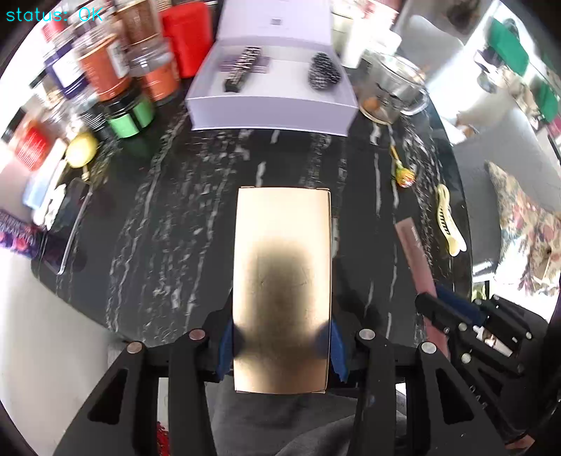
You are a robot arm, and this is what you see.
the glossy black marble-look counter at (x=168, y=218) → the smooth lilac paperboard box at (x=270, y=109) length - 18.5 centimeters.
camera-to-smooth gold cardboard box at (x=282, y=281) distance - 9.3 centimeters.
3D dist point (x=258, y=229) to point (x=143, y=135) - 30.2 centimeters.
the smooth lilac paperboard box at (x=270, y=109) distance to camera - 24.1 centimeters.
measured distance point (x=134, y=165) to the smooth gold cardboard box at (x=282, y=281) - 28.4 centimeters.
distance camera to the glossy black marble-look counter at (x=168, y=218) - 22.8 centimeters.
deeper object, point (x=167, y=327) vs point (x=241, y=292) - Point (x=167, y=327).
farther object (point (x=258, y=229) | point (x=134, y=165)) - Point (x=134, y=165).
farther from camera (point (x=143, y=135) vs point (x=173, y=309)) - Point (x=143, y=135).
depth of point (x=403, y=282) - 23.4 centimeters.
